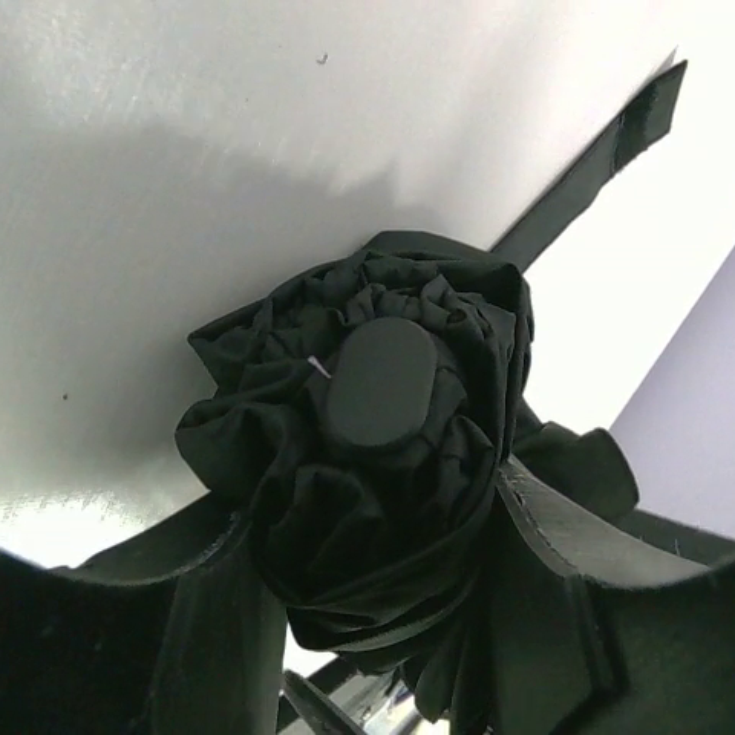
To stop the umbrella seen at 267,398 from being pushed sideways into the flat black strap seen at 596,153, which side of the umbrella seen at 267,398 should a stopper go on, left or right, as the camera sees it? Right.
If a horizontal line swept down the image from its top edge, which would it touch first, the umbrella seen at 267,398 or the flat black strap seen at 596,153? The flat black strap.
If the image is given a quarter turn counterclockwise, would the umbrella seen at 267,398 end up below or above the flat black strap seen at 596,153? Below.
